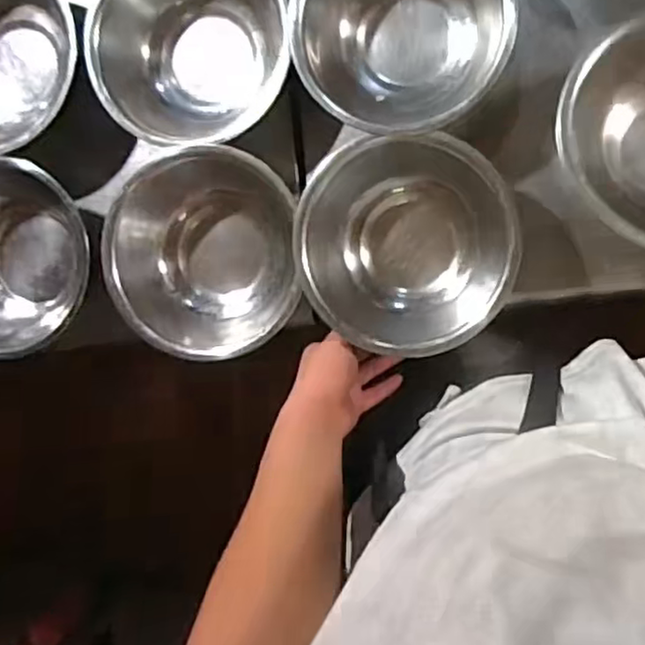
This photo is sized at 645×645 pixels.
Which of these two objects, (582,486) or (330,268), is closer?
(582,486)

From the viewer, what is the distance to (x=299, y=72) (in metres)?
0.600

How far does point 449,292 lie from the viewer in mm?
584

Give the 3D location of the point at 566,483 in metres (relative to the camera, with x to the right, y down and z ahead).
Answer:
(0.144, 0.093, 0.379)

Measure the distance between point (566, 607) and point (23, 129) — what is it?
2.114 feet

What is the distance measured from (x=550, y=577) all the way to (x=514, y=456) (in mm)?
110

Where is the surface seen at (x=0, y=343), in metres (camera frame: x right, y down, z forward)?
(-0.313, 0.018, 0.711)

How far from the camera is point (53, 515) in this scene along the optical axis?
145.9 cm

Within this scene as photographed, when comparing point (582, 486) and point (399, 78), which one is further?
point (399, 78)

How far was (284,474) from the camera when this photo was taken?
52.5 cm

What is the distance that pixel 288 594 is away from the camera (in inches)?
17.64

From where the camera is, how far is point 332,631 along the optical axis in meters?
0.374

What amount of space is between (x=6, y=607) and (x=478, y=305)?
1.284 meters

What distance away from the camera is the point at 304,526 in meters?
0.490

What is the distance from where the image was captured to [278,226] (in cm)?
65.0

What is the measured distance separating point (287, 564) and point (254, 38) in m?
0.492

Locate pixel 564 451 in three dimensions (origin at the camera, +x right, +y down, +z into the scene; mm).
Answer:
(155, 80, 409)

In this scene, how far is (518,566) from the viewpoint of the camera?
1.061 ft

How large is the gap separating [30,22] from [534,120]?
0.543 metres

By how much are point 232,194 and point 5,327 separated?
10.53 inches
